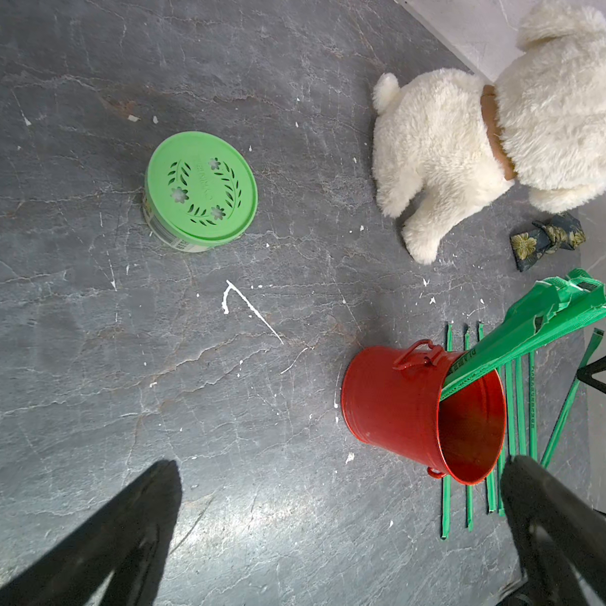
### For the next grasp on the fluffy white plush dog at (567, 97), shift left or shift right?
right

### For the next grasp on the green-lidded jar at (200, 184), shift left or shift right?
left

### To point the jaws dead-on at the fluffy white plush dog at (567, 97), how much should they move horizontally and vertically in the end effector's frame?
17.2 cm to the right, 9.4 cm up.

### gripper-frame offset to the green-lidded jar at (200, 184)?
8.9 cm to the left, 4.7 cm up, 15.7 cm forward.

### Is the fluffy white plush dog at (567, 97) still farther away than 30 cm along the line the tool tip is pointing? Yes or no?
No.

